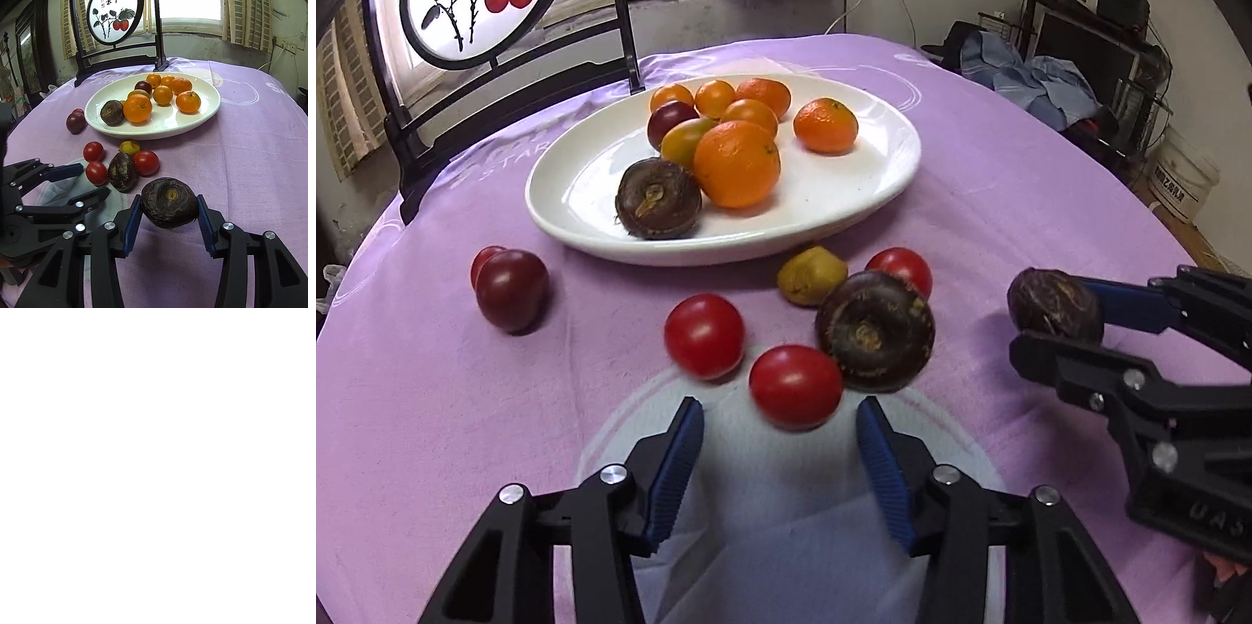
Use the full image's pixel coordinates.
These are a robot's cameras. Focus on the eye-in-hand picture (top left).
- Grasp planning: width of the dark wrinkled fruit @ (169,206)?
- 4.3 cm
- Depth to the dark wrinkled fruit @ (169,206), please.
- 10.5 cm
